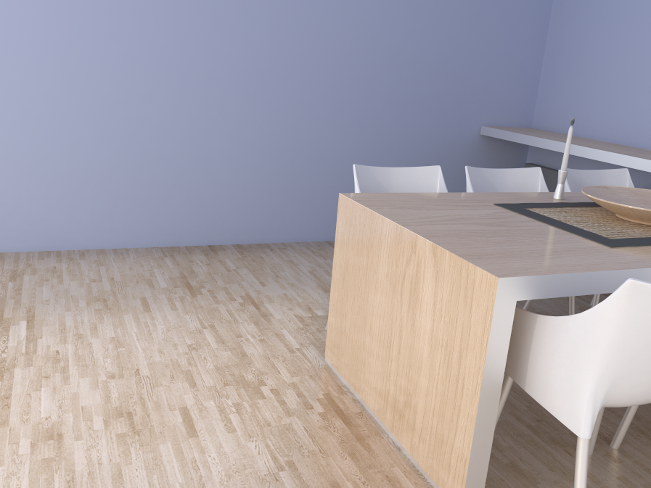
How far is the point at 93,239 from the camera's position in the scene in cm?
387

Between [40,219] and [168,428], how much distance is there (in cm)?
210

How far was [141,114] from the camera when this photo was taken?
3.77 meters

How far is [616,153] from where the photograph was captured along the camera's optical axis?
3596 millimetres

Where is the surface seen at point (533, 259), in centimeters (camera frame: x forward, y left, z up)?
(181, -58, -4)

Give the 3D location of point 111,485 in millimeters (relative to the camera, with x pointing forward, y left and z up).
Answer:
(1832, 609, -687)

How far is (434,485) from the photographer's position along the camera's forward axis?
194 centimetres

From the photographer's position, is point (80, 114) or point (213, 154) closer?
point (80, 114)

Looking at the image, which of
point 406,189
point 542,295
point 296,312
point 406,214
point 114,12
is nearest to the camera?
point 542,295

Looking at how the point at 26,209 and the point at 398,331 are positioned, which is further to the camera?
the point at 26,209

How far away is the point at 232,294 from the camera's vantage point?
11.0ft

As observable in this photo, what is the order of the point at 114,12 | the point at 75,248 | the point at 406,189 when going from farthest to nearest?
the point at 75,248
the point at 114,12
the point at 406,189

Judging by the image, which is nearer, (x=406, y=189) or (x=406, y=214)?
(x=406, y=214)

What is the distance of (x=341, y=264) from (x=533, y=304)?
1.56 metres

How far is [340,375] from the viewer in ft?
8.38

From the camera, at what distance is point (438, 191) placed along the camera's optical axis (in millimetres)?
2925

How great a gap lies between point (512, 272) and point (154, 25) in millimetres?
2794

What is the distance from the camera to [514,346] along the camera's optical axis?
1.82 meters

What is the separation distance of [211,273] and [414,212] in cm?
168

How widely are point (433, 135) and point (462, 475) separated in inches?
123

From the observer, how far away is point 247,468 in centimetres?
196

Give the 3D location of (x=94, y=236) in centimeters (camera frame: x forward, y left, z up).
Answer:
(387, 139, 5)

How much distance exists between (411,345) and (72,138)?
254cm
